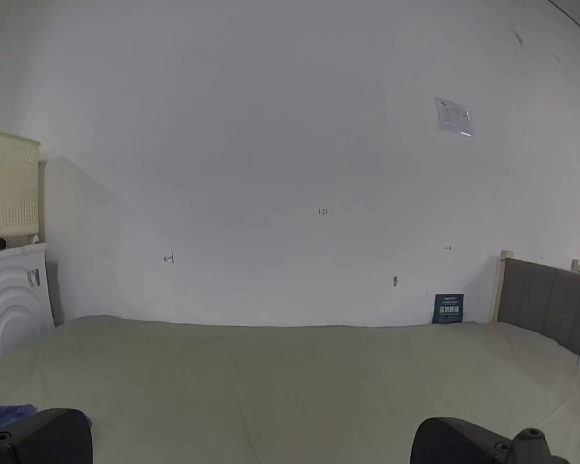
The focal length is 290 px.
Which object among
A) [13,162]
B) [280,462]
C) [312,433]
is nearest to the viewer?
[280,462]

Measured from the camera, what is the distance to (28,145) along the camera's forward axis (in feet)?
2.980

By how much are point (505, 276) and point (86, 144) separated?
6.854 ft

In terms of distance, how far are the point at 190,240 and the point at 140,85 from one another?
30.84 inches

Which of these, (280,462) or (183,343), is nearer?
(280,462)

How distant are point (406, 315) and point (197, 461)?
1.093 meters

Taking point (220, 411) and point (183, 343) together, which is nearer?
point (220, 411)

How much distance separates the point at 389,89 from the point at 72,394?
158.8cm

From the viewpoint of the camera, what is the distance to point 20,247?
87.9cm

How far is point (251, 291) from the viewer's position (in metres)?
1.152

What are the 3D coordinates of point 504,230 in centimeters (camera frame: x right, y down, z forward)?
(110.4, -5.8, 122.8)

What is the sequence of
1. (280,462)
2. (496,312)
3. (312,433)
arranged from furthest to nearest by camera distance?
(496,312) → (312,433) → (280,462)

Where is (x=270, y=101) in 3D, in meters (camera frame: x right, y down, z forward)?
(-0.070, -0.561, 1.154)

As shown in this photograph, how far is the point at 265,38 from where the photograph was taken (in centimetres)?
114.9

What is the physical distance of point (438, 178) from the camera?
120.9 cm

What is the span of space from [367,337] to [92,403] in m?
0.906

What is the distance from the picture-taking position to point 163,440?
1.266 ft

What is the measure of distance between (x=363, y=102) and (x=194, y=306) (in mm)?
1151

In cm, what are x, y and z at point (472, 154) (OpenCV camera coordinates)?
(89.3, -41.1, 122.0)

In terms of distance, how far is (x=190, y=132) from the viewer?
1134mm

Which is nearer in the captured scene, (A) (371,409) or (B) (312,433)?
(B) (312,433)

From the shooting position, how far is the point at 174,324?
1065 mm

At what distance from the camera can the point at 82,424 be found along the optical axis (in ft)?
0.200
